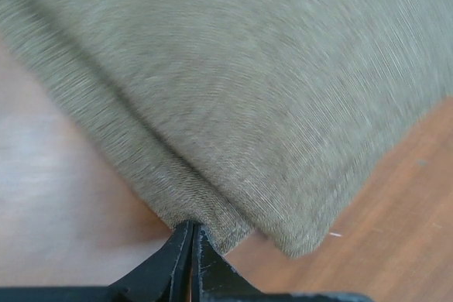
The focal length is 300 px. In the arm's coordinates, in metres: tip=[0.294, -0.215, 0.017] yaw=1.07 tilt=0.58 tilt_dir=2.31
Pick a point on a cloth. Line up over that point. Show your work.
Cloth: at (247, 110)
Going straight down, the gripper lands at: (191, 226)
Error right in the image: about 0.024 m
Error up in the image: about 0.058 m
Image right, in the arm's axes = (cos(yaw), sin(yaw)) = (cos(1.07), sin(1.07)) = (0.480, 0.877)
Image up, in the arm's axes = (-sin(yaw), cos(yaw)) = (-0.877, 0.480)
Move = error right * image right + error up * image up = 0.024 * (0.480, 0.877) + 0.058 * (-0.877, 0.480) = (-0.039, 0.049) m
New position = tip + move = (0.294, -0.215) + (-0.039, 0.049) = (0.255, -0.166) m
Distance to move = sqrt((-0.039)^2 + 0.049^2) = 0.063 m
Already lined up (within 0.02 m)? 0.063 >= 0.02, so no
